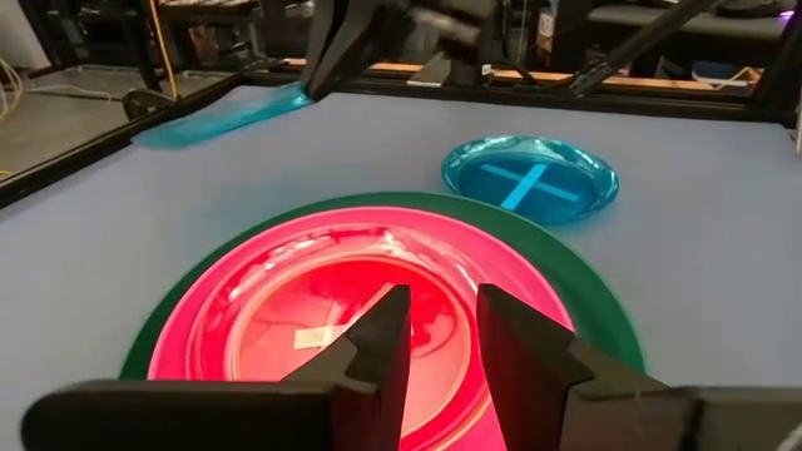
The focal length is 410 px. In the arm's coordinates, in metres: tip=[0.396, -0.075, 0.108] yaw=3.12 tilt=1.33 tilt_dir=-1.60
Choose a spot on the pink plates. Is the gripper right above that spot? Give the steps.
Pink plates: pixel (338, 295)
Going straight down, the gripper lands: below the picture
Error right in the picture ≈ -0.048 m
Error up in the picture ≈ 0.094 m
Picture right, in the arm's axes = (cos(yaw), sin(yaw)) = (cos(3.12), sin(3.12)) = (-1.000, 0.022)
Picture up, in the arm's axes = (-sin(yaw), cos(yaw)) = (-0.022, -1.000)
Move = error right × picture right + error up × picture up = -0.048 × (-1.000, 0.022) + 0.094 × (-0.022, -1.000) = (0.046, -0.095) m
Target = tip + move = (0.396, -0.075) + (0.046, -0.095) = (0.442, -0.170) m
Distance to move = √(0.046² + (-0.095)²) = 0.106 m
Lined up (within 0.02 m)? 0.106 ≥ 0.02, so no
